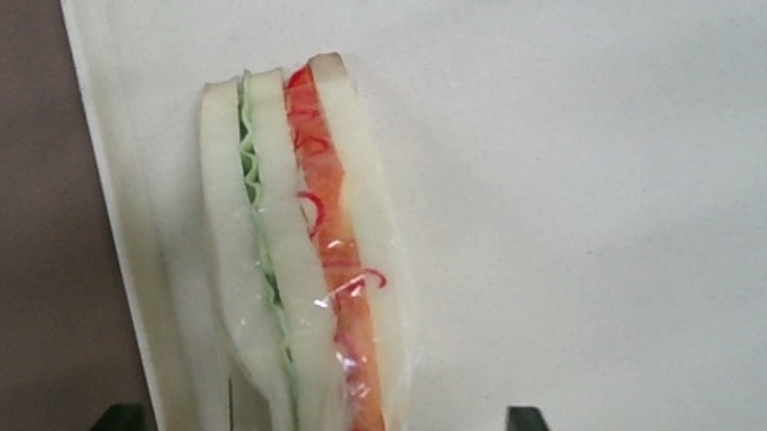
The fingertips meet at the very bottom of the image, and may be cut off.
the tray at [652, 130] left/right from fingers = 11.4 centimetres right.
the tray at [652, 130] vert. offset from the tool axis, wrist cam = 6.6 centimetres up.
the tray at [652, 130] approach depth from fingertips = 9.6 centimetres.
